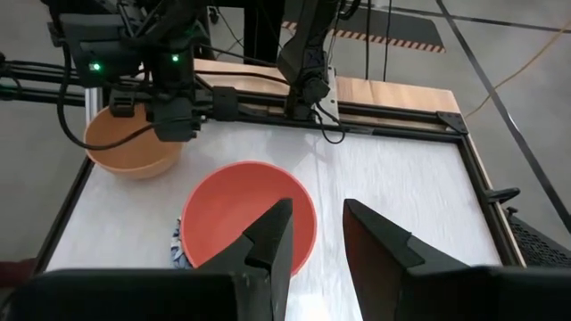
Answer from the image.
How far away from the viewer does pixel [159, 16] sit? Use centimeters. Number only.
30.1
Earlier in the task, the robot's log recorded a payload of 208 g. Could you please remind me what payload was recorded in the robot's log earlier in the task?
The payload recorded earlier was 208 g.
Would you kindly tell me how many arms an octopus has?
An octopus has eight arms.
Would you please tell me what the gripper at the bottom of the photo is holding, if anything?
The gripper does not appear to be holding anything, as its jaws are open.
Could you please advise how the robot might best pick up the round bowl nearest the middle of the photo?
It would be best to grip the bowl gently by its rim, with one finger inside and one outside, and lift it slowly while keeping it level.
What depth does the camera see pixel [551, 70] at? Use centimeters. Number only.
259.0
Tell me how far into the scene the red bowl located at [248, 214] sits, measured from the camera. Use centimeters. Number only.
40.0
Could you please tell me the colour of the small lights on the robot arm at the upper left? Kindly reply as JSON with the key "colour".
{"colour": "green"}
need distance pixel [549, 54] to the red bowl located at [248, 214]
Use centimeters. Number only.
361.9
